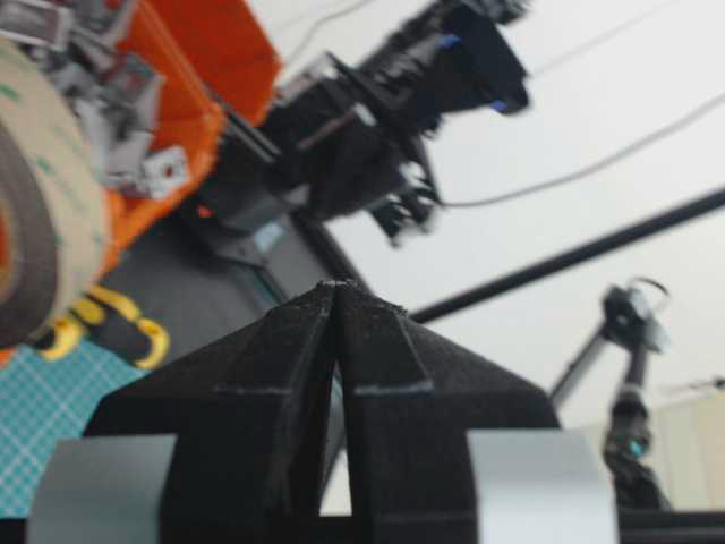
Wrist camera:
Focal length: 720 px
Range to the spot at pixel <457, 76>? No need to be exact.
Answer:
521 mm
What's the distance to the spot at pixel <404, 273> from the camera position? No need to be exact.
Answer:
1928 mm
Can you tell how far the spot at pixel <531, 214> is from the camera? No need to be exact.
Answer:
1759 mm
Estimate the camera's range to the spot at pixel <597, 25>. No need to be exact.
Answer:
1443 mm
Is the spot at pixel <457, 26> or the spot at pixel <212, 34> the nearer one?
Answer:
the spot at pixel <212, 34>
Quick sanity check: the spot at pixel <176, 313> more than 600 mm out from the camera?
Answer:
yes
